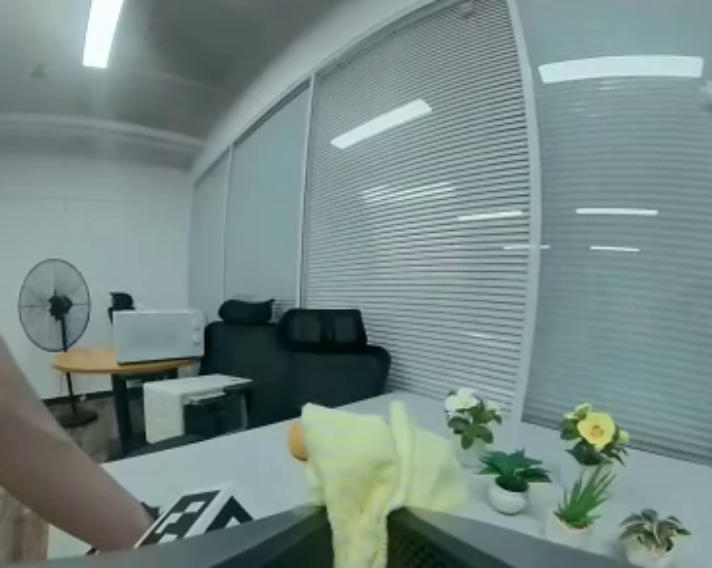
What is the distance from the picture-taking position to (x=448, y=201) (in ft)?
3.298

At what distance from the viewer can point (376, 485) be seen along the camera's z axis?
0.087 meters

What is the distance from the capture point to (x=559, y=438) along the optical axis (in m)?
0.588

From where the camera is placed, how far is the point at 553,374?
2.313ft

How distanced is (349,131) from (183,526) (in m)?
1.559

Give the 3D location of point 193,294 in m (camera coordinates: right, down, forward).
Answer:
(-1.712, 0.054, 2.918)

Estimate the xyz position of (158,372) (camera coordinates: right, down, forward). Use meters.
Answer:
(-1.076, 0.428, 1.365)

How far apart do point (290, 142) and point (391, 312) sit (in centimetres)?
128.3

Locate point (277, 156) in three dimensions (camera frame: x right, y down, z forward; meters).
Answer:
(-0.495, -0.829, 1.870)

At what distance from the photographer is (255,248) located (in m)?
1.957

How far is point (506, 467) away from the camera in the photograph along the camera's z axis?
13.41 inches

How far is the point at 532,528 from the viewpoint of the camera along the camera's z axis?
28.1cm

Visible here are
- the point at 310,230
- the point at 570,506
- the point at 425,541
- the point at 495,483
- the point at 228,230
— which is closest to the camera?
the point at 425,541

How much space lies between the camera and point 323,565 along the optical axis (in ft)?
0.234

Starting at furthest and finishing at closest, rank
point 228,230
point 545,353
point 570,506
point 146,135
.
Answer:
point 146,135 → point 228,230 → point 545,353 → point 570,506

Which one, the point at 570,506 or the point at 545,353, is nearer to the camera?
the point at 570,506

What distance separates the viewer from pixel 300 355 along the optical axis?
111.4 centimetres

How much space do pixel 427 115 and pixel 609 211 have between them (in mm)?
738

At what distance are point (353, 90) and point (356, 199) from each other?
0.619 m

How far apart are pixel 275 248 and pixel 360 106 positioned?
89.9 cm

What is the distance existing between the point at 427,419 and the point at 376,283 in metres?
0.605

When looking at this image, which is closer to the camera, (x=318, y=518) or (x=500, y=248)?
(x=318, y=518)

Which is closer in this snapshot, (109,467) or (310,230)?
(109,467)
